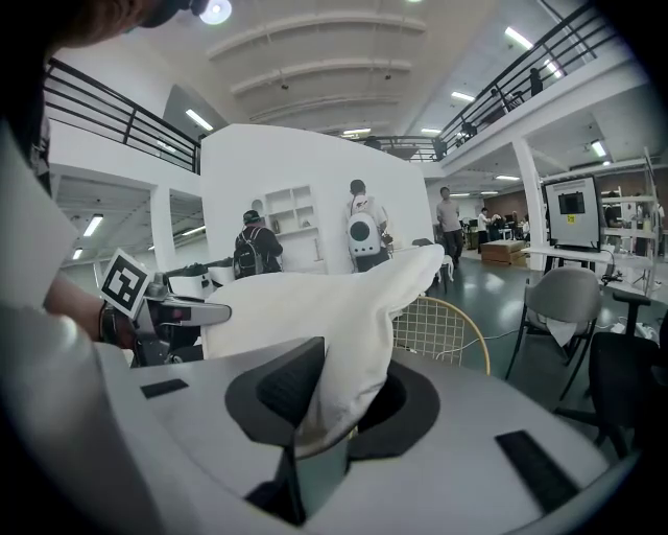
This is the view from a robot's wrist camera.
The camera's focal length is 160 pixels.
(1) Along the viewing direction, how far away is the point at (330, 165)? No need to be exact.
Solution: 7 feet
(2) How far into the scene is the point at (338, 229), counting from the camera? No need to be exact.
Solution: 8 feet
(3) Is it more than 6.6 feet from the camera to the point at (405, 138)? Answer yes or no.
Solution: yes
